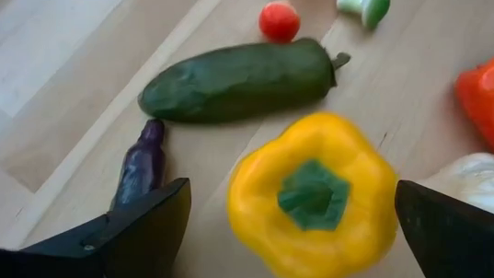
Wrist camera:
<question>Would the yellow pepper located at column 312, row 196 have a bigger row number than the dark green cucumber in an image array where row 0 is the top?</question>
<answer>Yes</answer>
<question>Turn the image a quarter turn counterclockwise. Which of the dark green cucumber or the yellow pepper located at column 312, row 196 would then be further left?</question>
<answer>The dark green cucumber</answer>
